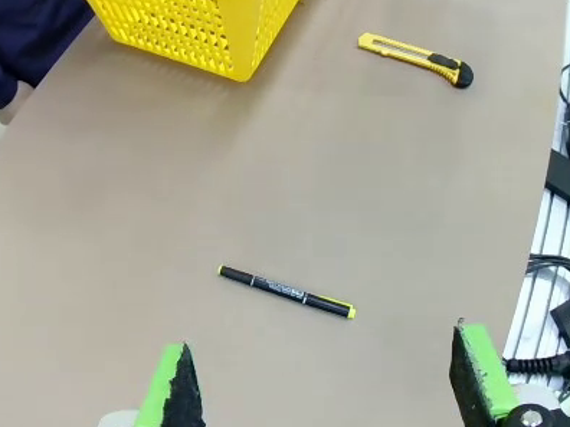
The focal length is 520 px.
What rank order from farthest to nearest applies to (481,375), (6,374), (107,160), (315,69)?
(315,69)
(107,160)
(6,374)
(481,375)

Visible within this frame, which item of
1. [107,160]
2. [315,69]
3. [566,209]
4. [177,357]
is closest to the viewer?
[177,357]

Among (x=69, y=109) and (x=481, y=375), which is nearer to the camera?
(x=481, y=375)

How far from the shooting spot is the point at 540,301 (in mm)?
634

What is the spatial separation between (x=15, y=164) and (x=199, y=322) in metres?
0.282

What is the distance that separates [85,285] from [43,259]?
57mm

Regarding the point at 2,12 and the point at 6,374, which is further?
the point at 2,12

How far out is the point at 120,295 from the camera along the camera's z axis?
1.586 ft

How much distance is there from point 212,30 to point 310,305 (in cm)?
28.0

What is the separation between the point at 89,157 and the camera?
541mm

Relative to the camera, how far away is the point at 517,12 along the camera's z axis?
2.122 feet

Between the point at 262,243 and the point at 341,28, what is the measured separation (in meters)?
0.299

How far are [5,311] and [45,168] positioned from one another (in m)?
0.163

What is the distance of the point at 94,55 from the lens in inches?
23.52

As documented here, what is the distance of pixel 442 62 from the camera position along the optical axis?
58.9 cm

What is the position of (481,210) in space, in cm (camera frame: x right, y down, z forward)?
(20.8, -0.2, 52.6)

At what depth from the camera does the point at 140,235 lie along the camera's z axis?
508 mm

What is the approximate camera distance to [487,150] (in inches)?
21.84

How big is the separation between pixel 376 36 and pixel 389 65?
0.043m

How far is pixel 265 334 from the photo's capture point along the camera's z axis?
1.550ft

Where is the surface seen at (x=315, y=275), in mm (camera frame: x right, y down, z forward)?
(29, 59, 496)

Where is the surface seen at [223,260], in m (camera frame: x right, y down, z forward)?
(-0.059, 0.046, 0.499)

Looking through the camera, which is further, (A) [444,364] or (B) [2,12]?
(B) [2,12]
